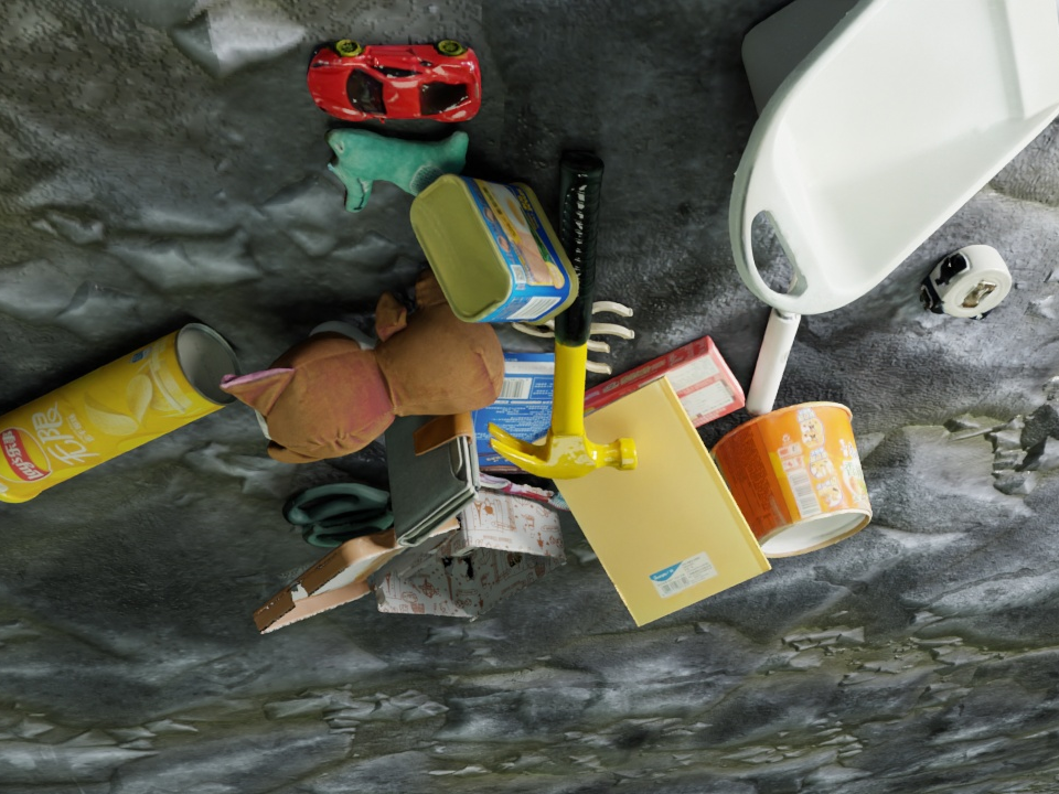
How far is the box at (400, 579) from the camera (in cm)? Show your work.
Edge pixels: (258, 630), (547, 492)
Physical size ≈ 31.2 cm
Size in the image = √((547 − 258)² + (630 − 492)²) = 320 px
Focal length ≈ 1010 px
Distance from the camera = focal length × physical size ÷ size in the image = 1010 × 31.2 ÷ 320 = 98.5 cm
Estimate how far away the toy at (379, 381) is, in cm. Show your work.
Edge pixels: (268, 447), (492, 326)
Physical size ≈ 19.7 cm
Size in the image = √((492 − 268)² + (447 − 326)²) = 255 px
Distance from the camera = focal length × physical size ÷ size in the image = 1010 × 19.7 ÷ 255 = 78.0 cm
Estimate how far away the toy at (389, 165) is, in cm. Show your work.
Edge pixels: (329, 165), (464, 164)
Physical size ≈ 9.2 cm
Size in the image = √((464 − 329)² + (165 − 164)²) = 135 px
Distance from the camera = focal length × physical size ÷ size in the image = 1010 × 9.2 ÷ 135 = 68.8 cm
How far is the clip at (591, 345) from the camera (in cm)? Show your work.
Edge pixels: (516, 330), (633, 330)
Physical size ≈ 9.8 cm
Size in the image = 633 − 516 = 117 px
Distance from the camera = focal length × physical size ÷ size in the image = 1010 × 9.8 ÷ 117 = 84.6 cm
